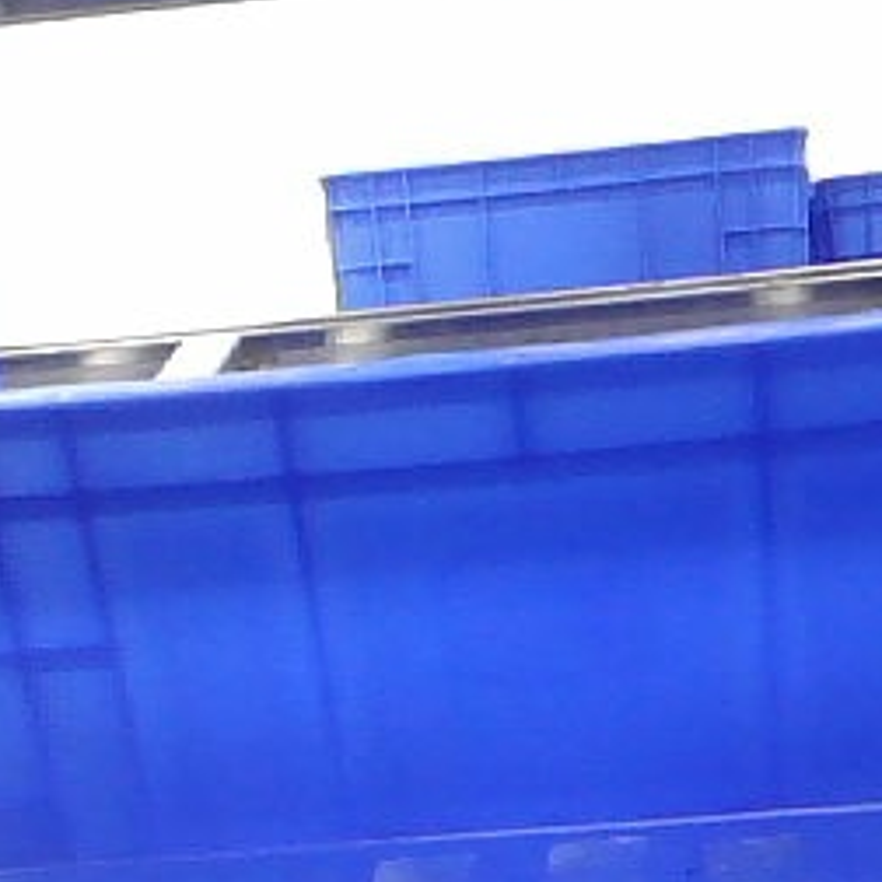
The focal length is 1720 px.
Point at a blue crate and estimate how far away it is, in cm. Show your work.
Pixel: (673, 208)
Endpoints: (334, 245), (808, 195)
Apparent size = √((808 - 334)² + (245 - 195)²) = 477 px
True size ≈ 41.5 cm
Distance = focal length · true size / apparent size = 1720 · 41.5 / 477 = 149.6 cm
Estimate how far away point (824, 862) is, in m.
0.526
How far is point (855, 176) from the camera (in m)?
1.829
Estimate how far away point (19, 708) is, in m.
0.545
